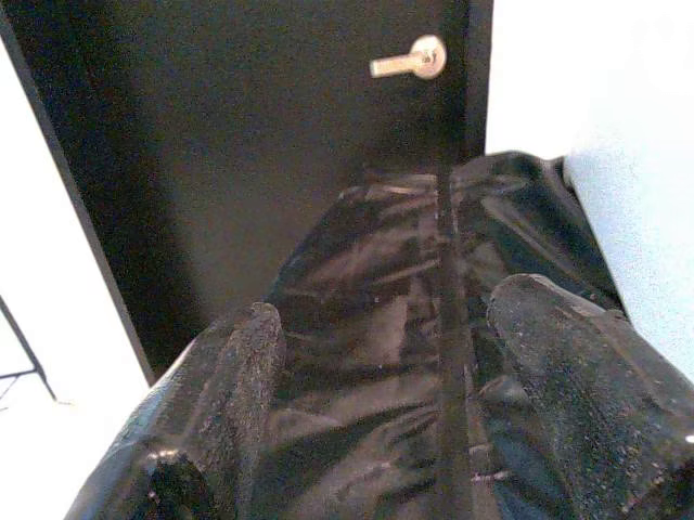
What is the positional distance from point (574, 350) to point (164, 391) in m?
0.07

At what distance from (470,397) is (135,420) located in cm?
18.0

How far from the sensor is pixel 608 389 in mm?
65

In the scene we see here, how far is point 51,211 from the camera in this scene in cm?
97.8

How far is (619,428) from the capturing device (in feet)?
0.21

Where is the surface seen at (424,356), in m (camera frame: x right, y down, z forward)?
(0.040, 0.056, 0.248)

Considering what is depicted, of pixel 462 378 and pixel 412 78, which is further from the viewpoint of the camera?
pixel 412 78

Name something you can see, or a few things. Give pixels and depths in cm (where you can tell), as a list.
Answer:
- dark door (218,140)
- lever handle (411,61): 74.0 cm

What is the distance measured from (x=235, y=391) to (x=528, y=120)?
73.8 cm

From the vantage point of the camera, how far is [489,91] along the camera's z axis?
695 millimetres

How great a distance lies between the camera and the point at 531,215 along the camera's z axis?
410 millimetres

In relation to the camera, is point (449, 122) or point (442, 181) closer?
point (442, 181)

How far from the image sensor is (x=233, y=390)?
0.07m

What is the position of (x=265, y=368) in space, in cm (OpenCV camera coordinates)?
(-1.8, 2.2, 8.7)

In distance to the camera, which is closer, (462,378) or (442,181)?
(462,378)

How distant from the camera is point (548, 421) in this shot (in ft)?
0.26

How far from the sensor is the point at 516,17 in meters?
0.65

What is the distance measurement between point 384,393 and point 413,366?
26 millimetres
